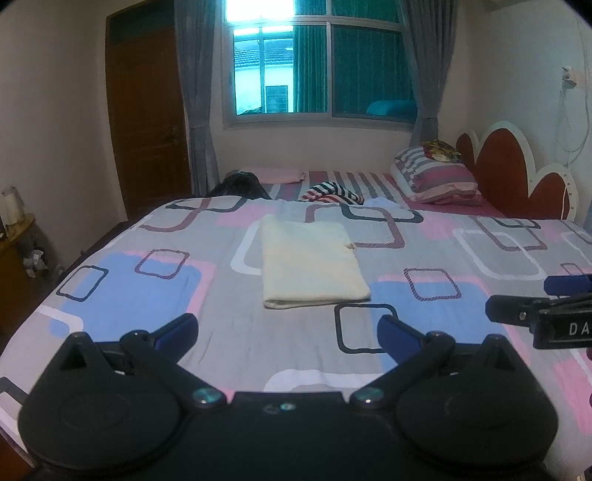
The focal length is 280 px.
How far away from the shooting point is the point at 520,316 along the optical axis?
5.36 inches

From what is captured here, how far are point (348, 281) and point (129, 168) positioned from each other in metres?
2.64

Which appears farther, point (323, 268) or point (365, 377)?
point (323, 268)

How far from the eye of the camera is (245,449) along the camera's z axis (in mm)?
44

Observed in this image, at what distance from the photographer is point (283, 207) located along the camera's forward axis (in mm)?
844

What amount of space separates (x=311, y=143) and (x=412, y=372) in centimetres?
232.5

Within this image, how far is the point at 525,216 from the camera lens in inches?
47.76

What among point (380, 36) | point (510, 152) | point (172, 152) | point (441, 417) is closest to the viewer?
point (441, 417)

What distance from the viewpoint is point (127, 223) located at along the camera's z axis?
2.62 m

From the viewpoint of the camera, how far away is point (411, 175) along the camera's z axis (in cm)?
173.8

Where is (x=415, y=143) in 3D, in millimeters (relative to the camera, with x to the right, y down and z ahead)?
(1072, -922, 2068)

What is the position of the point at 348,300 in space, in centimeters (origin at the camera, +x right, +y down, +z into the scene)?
(10.0, 8.7, 46.7)

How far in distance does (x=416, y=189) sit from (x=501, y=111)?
978mm

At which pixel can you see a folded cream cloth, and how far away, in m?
(310, 266), 0.555 m

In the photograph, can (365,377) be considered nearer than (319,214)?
Yes

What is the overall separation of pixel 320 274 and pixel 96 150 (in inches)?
106.13

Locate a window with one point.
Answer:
(318, 70)

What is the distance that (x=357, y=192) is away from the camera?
5.884 feet

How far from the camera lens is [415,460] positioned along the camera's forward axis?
0.04 m
